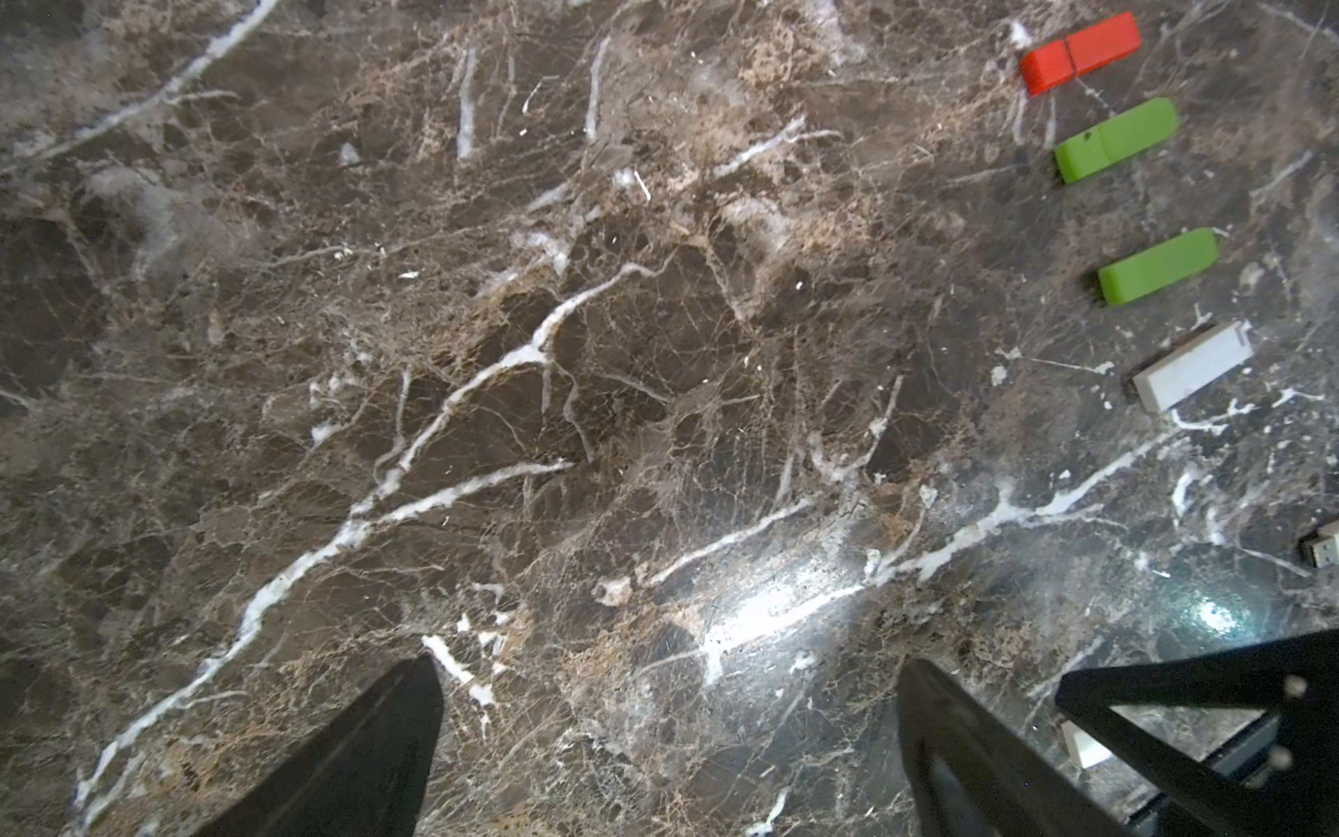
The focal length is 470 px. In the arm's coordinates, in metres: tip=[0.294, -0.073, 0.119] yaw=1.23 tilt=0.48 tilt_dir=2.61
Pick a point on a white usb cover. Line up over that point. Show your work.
White usb cover: pixel (1183, 373)
Going straight down, the gripper lands at: (639, 542)
Gap right in the picture ≈ 0.261 m
Gap up in the picture ≈ 0.070 m
Picture right, in the arm's axes = (cos(yaw), sin(yaw)) = (cos(1.23), sin(1.23)) = (0.334, 0.942)
Picture up, in the arm's axes = (-sin(yaw), cos(yaw)) = (-0.942, 0.334)
Move = gap right × picture right + gap up × picture up = 0.261 × (0.334, 0.942) + 0.070 × (-0.942, 0.334) = (0.021, 0.269) m
Goal = tip + move = (0.294, -0.073) + (0.021, 0.269) = (0.315, 0.196) m
Distance to move = √(0.021² + 0.269²) = 0.270 m
Lined up before the move (within 0.02 m)? 0.270 ≥ 0.02, so no
